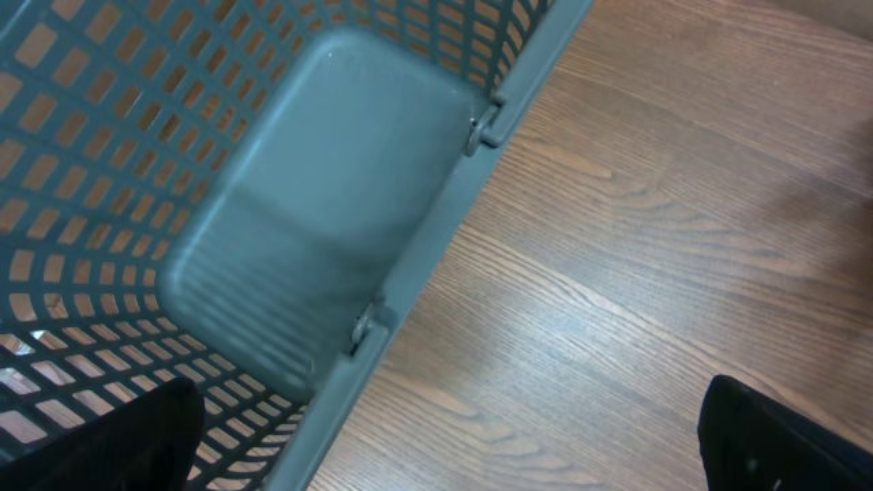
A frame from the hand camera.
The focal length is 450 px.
Question: Tool tip moves 5.6 inches along its heading. Still short of the basket located at (274, 232) afterwards?
A: No
B: Yes
Answer: B

Question: Am I to the right of the basket located at (274, 232), meaning I should slide left?
A: No
B: Yes
Answer: B

